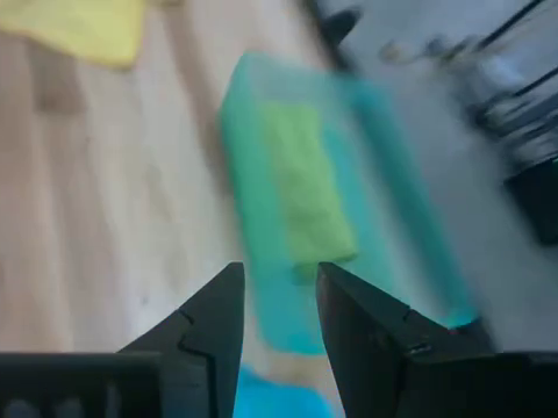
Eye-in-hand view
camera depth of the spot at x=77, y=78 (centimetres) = 30.3
